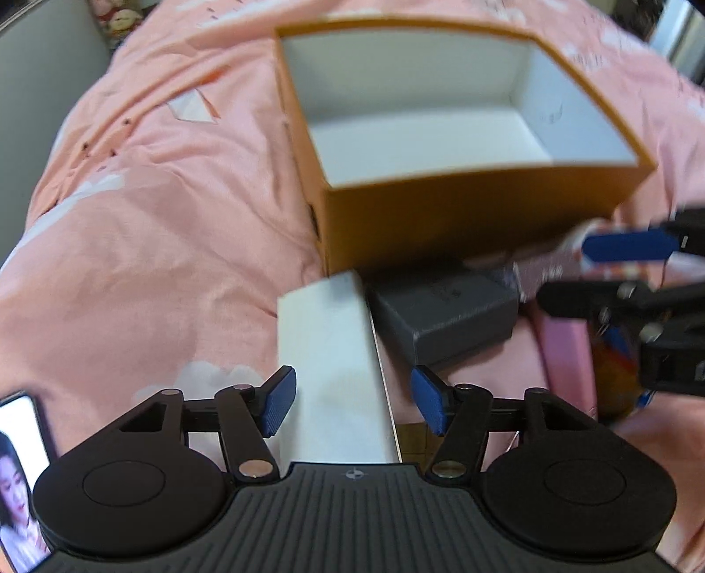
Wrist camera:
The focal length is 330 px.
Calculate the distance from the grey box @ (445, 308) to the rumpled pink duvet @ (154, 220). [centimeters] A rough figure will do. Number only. 20
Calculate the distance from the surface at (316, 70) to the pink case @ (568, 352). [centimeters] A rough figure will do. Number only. 32
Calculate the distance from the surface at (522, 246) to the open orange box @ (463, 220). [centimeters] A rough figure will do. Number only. 10
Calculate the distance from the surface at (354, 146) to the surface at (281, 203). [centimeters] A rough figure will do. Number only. 11
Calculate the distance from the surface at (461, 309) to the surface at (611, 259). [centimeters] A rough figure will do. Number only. 9
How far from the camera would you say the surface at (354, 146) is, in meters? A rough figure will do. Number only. 0.31
